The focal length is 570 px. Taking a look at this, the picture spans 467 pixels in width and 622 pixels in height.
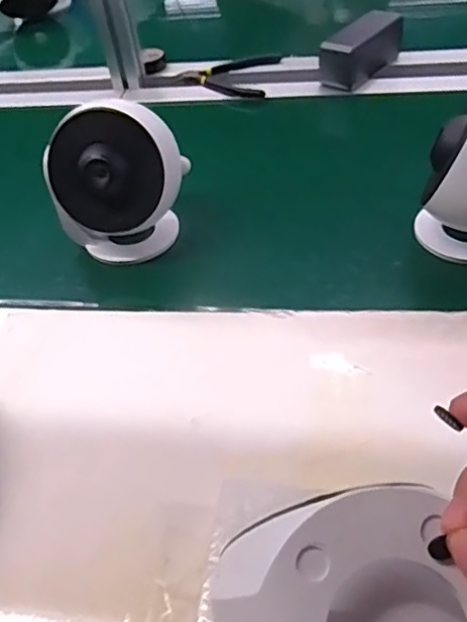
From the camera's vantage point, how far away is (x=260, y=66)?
2.673ft

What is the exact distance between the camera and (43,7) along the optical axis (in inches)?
43.06

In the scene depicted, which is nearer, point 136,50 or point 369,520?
point 369,520

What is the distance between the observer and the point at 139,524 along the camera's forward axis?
0.35m

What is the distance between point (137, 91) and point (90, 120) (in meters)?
0.37

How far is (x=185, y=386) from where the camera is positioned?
422 millimetres

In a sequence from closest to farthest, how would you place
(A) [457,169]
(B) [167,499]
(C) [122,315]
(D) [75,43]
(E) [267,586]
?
(E) [267,586]
(B) [167,499]
(A) [457,169]
(C) [122,315]
(D) [75,43]

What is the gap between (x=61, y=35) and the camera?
3.696 feet

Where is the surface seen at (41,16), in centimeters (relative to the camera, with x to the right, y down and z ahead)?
(-37.0, -56.7, 110.7)

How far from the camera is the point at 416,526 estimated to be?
7.34 inches

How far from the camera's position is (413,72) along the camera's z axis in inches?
30.77

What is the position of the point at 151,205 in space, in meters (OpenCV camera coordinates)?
(-0.071, -0.091, 0.493)

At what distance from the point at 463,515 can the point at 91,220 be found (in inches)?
16.78

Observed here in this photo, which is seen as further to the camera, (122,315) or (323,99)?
(323,99)

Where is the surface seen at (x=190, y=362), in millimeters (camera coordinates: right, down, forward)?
(-34, 40, 438)

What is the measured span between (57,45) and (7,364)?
2.894 feet

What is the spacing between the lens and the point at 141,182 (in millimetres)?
487

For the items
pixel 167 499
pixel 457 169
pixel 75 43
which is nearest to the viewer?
pixel 167 499

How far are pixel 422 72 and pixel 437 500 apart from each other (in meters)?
0.72

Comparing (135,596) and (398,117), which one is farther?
(398,117)

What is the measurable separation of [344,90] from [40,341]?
20.12 inches

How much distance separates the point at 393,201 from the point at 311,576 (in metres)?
0.66

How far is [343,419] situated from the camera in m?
0.39
